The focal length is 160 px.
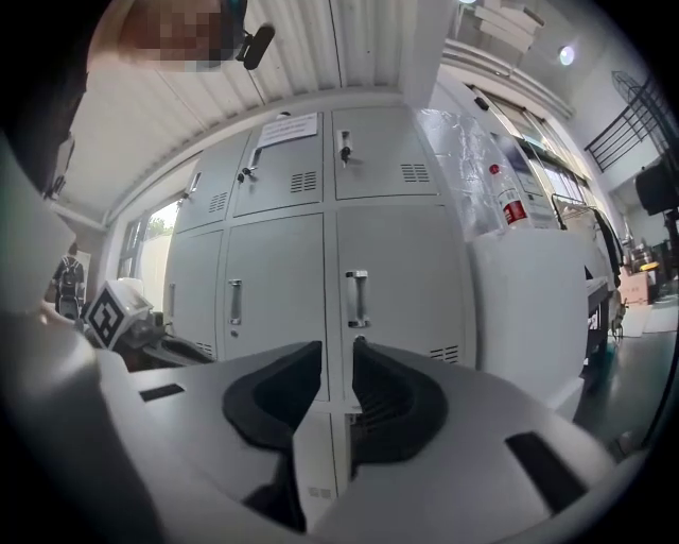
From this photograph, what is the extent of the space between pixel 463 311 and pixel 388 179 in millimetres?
352

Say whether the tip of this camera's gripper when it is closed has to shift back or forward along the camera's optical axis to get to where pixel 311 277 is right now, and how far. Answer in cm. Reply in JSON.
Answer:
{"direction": "forward", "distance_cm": 23.0}

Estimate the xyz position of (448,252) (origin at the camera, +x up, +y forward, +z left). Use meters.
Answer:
(0.031, 0.309, -0.236)

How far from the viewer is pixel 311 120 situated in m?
0.445

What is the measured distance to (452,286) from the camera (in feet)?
0.968

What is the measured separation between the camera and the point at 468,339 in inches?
10.65

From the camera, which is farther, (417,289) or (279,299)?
(279,299)

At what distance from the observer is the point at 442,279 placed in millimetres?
299

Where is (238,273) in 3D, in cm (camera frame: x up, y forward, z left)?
(-1.7, 36.0, 25.1)

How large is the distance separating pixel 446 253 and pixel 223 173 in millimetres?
719

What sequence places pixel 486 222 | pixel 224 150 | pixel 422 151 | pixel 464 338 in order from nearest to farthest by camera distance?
pixel 464 338
pixel 486 222
pixel 422 151
pixel 224 150

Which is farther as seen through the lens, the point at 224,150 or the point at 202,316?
the point at 224,150

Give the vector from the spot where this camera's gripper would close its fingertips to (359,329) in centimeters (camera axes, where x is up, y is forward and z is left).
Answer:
(-6.6, 18.4, -4.4)

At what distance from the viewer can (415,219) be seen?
330mm

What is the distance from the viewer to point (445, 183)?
345 millimetres

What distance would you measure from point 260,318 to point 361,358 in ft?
1.021

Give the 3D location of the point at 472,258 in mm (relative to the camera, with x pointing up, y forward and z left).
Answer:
(19, 316, -316)

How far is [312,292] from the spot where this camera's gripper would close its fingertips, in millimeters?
229

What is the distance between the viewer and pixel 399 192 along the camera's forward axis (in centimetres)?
35.2

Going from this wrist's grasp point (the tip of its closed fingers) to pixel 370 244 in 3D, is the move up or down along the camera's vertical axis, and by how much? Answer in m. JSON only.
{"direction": "up", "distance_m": 0.098}

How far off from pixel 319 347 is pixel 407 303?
0.804ft

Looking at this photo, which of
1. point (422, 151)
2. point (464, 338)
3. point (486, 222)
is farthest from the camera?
point (422, 151)

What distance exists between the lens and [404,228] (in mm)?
327

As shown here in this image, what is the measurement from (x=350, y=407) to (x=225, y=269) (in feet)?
1.446

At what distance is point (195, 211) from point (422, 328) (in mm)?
742

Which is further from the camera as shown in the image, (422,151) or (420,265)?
(422,151)

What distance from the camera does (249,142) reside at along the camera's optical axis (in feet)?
1.519
